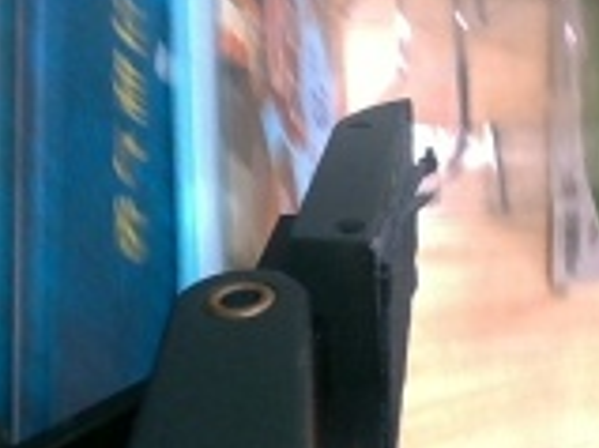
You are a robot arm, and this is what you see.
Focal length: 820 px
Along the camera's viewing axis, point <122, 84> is 12.2 centimetres out.
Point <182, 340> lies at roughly 7.1 centimetres from the camera.
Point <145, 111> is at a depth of 12.1 centimetres.
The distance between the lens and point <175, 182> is 10.5 centimetres.
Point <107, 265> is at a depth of 9.9 centimetres.
